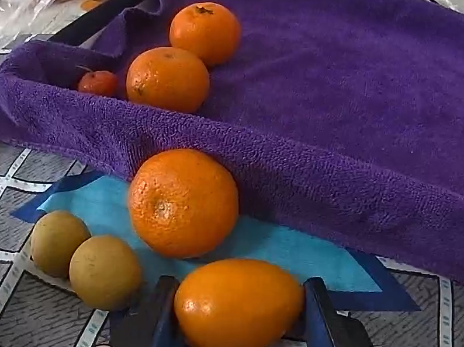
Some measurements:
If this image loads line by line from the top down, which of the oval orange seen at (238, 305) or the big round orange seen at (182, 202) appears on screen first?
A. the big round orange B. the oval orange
A.
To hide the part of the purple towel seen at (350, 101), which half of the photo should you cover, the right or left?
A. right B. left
A.
